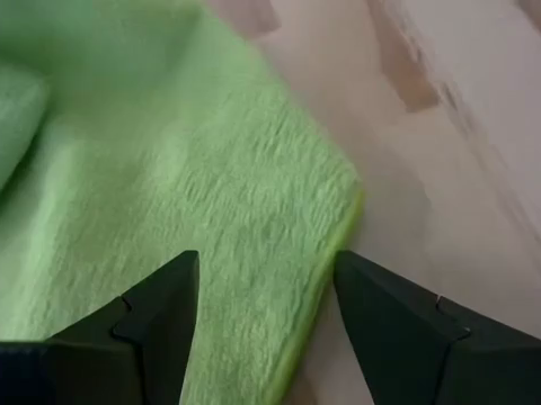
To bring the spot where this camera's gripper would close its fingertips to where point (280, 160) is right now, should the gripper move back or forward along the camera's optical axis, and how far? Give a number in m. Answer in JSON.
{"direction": "forward", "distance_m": 0.024}

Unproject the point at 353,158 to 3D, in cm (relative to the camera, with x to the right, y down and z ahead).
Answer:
(3.1, -1.7, 14.3)

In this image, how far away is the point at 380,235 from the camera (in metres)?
0.131

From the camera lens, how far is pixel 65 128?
0.502ft

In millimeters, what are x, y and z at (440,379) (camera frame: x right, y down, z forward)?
(28, 30, 63)

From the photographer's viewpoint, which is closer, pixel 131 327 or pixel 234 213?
pixel 131 327

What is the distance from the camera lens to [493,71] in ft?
0.486

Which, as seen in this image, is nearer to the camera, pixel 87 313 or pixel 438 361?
pixel 438 361

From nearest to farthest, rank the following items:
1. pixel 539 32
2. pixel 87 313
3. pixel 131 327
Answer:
pixel 131 327 < pixel 87 313 < pixel 539 32

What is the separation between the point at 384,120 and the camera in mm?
147

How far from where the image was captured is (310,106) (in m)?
0.154

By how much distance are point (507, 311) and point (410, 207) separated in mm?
42

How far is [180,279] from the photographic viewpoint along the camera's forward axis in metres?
0.082

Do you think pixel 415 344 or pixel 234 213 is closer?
pixel 415 344

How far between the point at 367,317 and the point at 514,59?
4.93 inches

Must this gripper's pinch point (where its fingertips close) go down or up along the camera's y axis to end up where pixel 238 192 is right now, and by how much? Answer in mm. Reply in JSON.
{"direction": "up", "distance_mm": 24}

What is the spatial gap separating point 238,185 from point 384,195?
2.09 inches

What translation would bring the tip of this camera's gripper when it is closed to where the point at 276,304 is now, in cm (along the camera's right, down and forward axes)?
(0.1, 1.3, 0.8)

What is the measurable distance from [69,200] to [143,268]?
42mm

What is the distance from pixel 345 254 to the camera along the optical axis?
0.105 m

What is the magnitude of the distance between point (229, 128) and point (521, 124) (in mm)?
106

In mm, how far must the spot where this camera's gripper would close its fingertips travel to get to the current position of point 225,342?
30

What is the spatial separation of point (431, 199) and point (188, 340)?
0.095 meters

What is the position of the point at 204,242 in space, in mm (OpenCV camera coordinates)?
(-24, 14, 128)

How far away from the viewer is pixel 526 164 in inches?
5.23

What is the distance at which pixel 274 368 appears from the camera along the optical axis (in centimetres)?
11.3

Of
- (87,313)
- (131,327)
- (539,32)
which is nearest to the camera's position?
(131,327)
